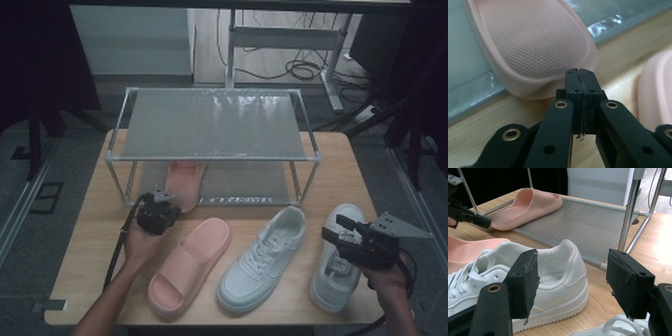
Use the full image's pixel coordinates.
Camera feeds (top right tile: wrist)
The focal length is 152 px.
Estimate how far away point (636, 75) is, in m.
0.153
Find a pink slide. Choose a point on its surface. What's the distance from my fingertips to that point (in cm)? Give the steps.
Where the fingertips would meet: at (575, 77), depth ≈ 10.8 cm
Pink slide: at (532, 45), depth ≈ 12.1 cm
Forward = object depth − fingertip depth = 12.1 − 10.8 = 1.3 cm
Right of the fingertips ≈ -3.4 cm
Down from the fingertips ≈ -2.6 cm
Straight-line distance = √(forward² + right² + down²) = √(1.3² + (-3.4)² + (-2.6)²) = 4.5 cm
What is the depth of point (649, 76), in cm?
12.9
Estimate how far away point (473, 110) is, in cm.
13.1
